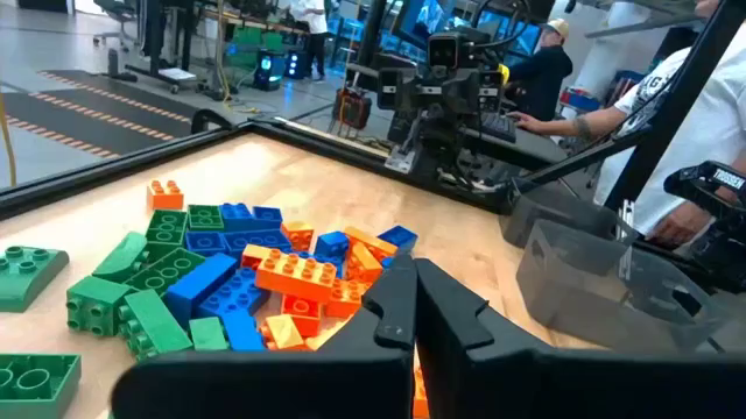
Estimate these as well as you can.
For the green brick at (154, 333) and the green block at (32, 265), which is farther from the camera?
the green block
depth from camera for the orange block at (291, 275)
31.2 cm
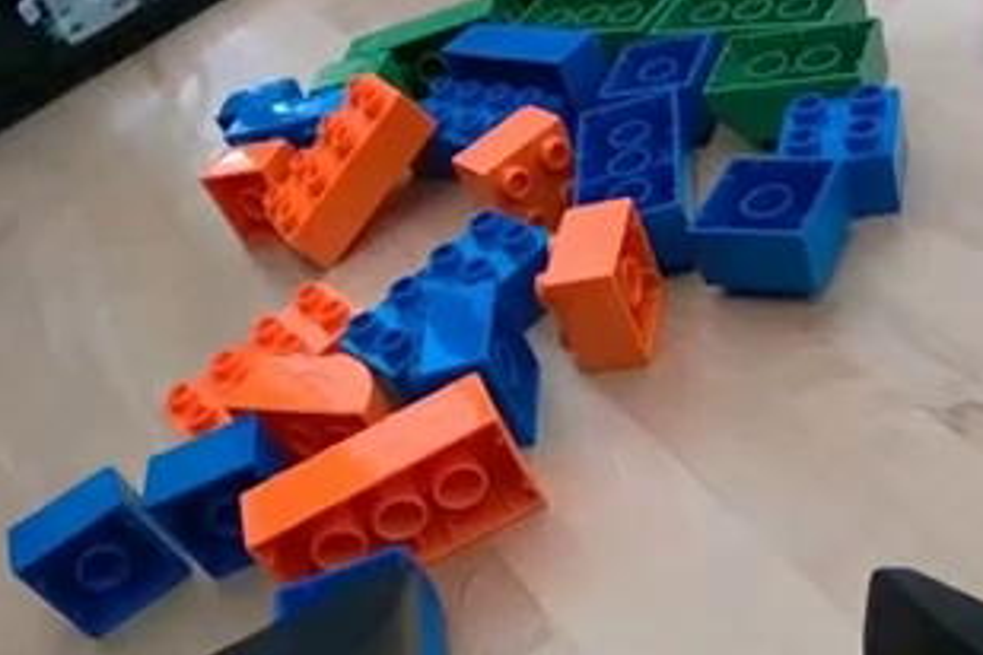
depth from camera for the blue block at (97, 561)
26.8 cm
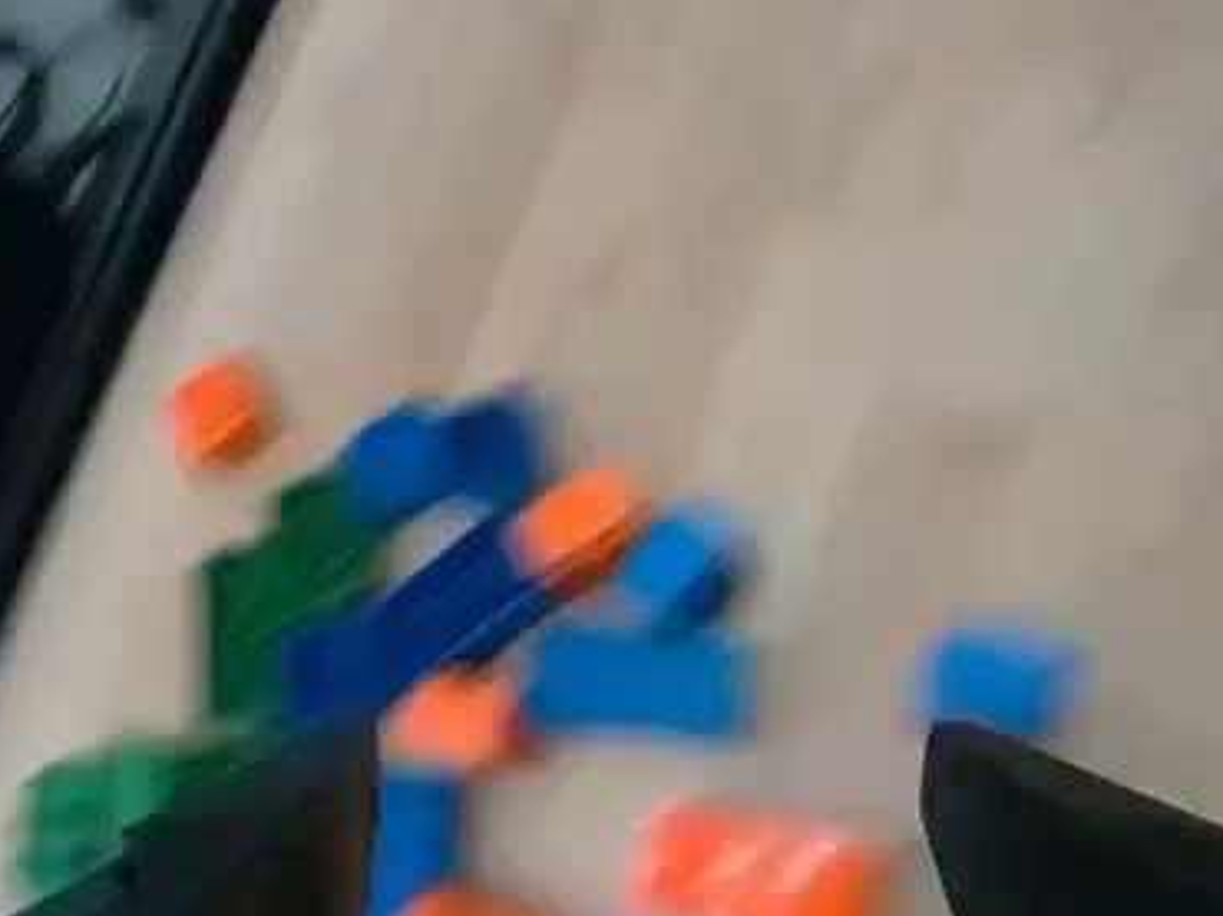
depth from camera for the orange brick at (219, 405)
39.8 cm
